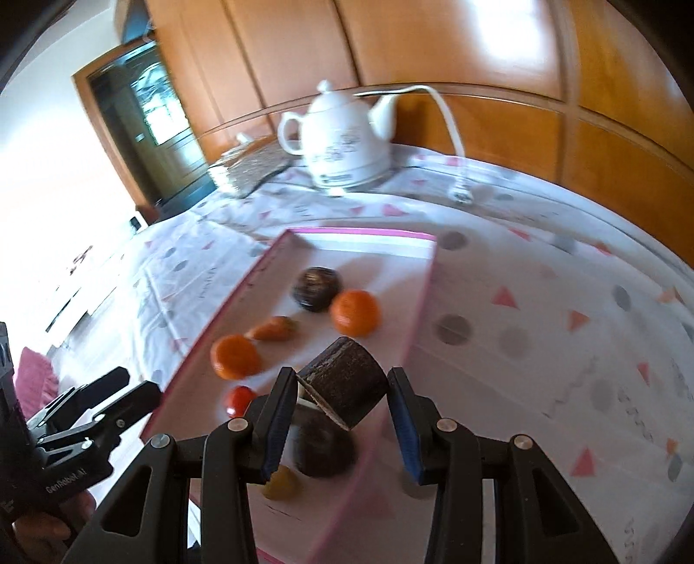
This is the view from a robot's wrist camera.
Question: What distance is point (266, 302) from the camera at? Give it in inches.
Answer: 11.2 inches

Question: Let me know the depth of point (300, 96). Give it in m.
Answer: 0.515 metres

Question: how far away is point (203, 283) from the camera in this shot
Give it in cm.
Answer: 35.8 centimetres

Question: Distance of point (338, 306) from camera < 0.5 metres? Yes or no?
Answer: yes

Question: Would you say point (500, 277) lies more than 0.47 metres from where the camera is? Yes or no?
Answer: no

